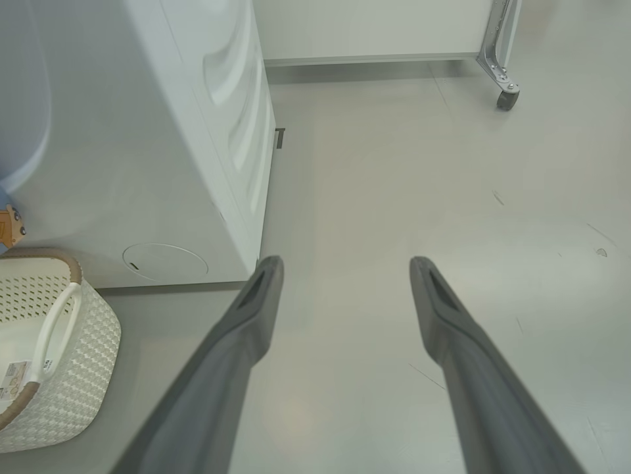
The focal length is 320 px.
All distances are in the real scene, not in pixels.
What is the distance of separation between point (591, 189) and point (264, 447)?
761 mm

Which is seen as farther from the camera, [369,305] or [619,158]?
[619,158]

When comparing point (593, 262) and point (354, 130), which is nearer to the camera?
point (593, 262)

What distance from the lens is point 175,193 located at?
1.174 feet

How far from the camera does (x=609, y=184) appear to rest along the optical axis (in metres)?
0.62

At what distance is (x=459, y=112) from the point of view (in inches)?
32.99

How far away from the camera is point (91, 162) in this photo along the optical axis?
1.057 feet

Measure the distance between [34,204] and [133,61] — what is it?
0.730ft

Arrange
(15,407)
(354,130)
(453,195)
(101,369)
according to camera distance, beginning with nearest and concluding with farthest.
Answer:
(15,407), (101,369), (453,195), (354,130)

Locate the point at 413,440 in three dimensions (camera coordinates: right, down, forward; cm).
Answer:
(12.0, 25.1, 36.7)

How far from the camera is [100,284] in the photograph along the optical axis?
49.6 centimetres

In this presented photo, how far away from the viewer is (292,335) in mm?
474

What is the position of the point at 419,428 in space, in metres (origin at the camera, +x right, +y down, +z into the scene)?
(0.131, 0.241, 0.375)

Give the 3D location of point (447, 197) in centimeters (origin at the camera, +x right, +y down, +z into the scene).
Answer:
(26.6, -8.0, 63.6)

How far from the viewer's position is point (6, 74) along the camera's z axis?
0.27 meters

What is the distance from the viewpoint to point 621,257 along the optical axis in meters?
0.51

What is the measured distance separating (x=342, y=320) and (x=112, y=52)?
401 millimetres

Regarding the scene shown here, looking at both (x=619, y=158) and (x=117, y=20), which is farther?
(x=619, y=158)

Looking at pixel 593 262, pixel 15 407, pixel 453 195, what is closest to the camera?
pixel 15 407

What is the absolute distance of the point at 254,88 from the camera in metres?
0.63

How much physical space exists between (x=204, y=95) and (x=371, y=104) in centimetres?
63.6

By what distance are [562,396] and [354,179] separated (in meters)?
0.52

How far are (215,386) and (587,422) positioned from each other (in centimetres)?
51.0
